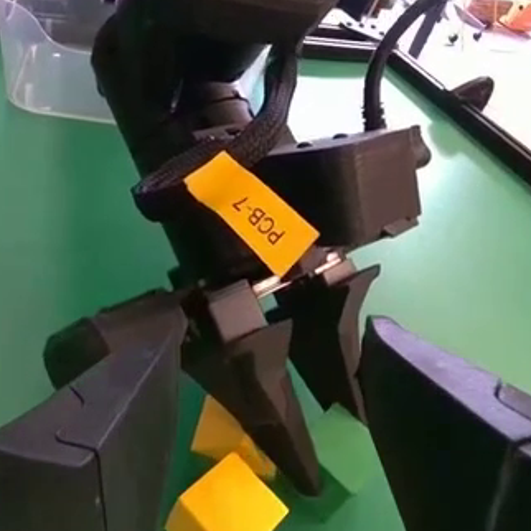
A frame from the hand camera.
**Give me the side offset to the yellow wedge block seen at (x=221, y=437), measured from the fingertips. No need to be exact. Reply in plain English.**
For the yellow wedge block seen at (x=221, y=437): 1cm to the left.

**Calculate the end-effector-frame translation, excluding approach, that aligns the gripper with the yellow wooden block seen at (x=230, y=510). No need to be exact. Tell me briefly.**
Move the gripper 1cm to the left and 10cm down.

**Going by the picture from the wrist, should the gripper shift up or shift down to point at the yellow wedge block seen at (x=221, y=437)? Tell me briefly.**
That's a move down.

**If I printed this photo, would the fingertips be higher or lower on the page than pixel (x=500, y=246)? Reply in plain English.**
In the photo, the fingertips appear lower than pixel (x=500, y=246).

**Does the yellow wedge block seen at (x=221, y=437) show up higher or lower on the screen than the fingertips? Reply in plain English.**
The yellow wedge block seen at (x=221, y=437) is lower in the photo.

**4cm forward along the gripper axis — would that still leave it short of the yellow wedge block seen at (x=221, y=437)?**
Yes.

